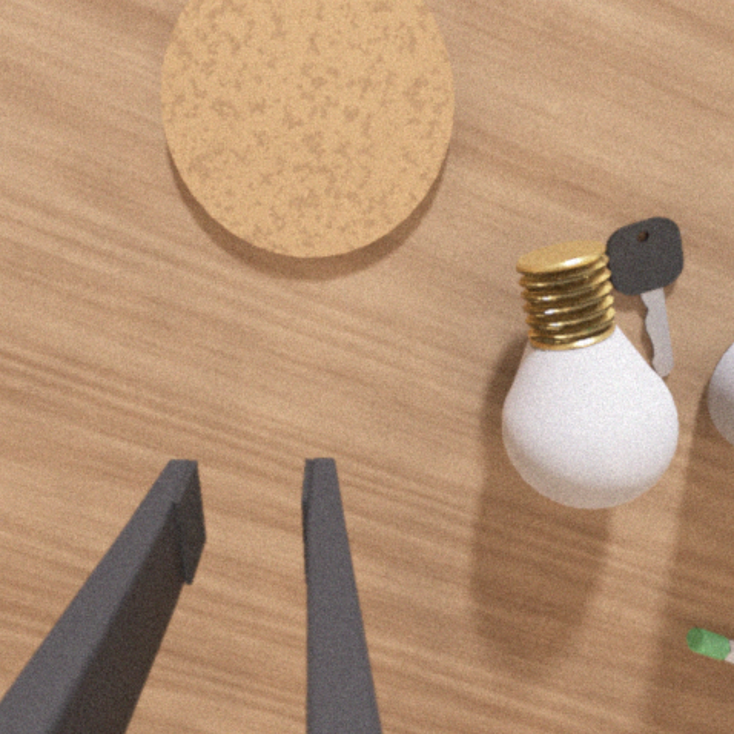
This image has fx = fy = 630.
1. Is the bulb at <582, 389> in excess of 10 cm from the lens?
yes
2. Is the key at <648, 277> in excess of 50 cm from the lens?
no
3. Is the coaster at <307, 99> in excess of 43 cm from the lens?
no
